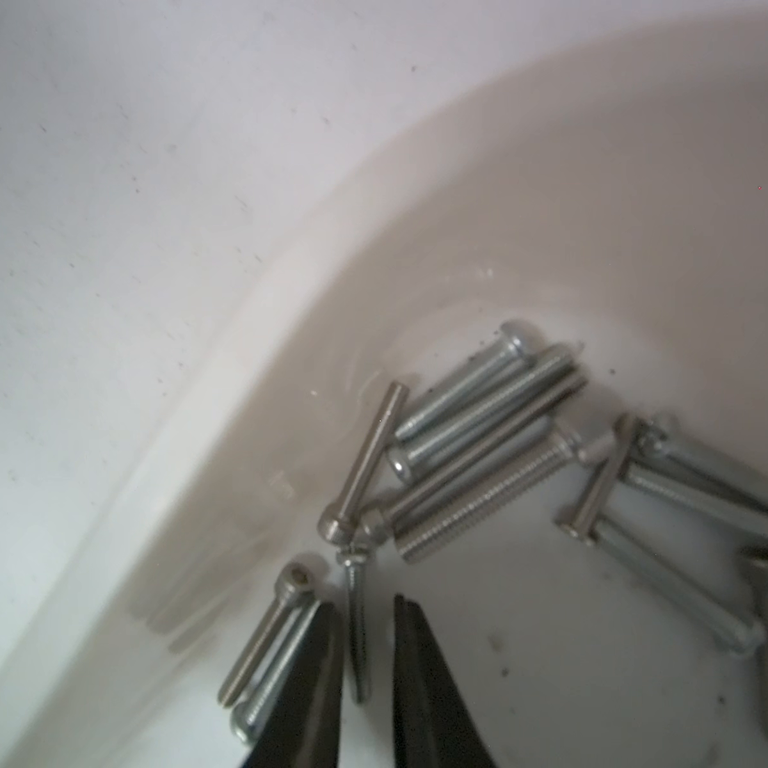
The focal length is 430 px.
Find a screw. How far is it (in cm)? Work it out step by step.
Position in the image: (293, 585)
Edge pixels: (220, 689), (307, 568)
Span in pixels = √((307 − 220)² + (689 − 568)²) = 149 px
True span ≈ 3.5 cm
Depth = focal length × true span / span in pixels = 430 × 3.5 / 149 = 10.1 cm
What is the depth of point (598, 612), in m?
0.09
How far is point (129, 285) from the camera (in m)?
0.11
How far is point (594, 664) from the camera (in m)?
0.09
